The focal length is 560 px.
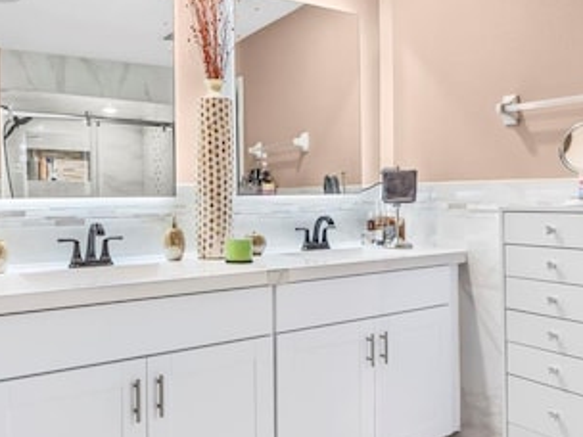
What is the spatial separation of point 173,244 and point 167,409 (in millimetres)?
695

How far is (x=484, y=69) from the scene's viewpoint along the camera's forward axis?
239 centimetres

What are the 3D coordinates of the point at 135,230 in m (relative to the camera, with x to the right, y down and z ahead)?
(-0.61, 0.05, 2.20)

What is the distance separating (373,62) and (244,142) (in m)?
0.86

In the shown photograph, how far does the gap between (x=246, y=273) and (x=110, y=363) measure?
0.48 metres

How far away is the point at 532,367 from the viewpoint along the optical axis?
5.67 feet

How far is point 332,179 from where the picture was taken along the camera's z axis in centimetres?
277

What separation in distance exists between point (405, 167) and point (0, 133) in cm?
180

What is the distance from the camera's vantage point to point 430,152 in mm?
2659

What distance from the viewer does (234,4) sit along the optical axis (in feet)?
8.04

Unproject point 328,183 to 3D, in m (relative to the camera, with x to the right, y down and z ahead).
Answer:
(0.19, -0.18, 2.76)

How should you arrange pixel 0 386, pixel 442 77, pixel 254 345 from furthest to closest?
1. pixel 442 77
2. pixel 254 345
3. pixel 0 386

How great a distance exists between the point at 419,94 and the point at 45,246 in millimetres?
1795

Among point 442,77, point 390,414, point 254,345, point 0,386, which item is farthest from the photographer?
point 442,77

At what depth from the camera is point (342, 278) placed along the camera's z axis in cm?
202

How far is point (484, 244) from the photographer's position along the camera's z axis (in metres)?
2.39

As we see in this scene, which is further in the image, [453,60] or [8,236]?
[453,60]

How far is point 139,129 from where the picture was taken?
7.31ft

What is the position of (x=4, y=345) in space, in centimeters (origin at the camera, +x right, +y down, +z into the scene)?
(-72, 32, 142)

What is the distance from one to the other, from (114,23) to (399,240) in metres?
1.54

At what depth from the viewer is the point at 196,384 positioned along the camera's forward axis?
1710 millimetres

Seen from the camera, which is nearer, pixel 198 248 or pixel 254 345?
pixel 254 345

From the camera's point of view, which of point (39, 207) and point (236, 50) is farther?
point (236, 50)
